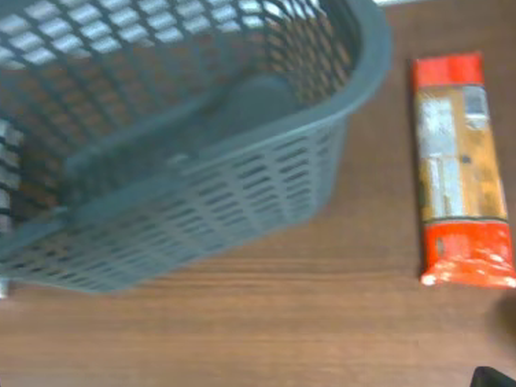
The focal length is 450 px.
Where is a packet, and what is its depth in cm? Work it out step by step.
Pixel: (467, 235)
Opposite edges: (419, 173), (497, 170)
Apparent size = √((497 - 419)² + (173 - 170)²) = 78 px
Real size ≈ 8.7 cm
Depth = focal length × real size / apparent size = 450 × 8.7 / 78 = 50.2 cm
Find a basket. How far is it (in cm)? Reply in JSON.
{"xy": [147, 99], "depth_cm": 61.7}
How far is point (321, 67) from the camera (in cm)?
44.0
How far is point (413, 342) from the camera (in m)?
0.496
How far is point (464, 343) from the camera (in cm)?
48.4
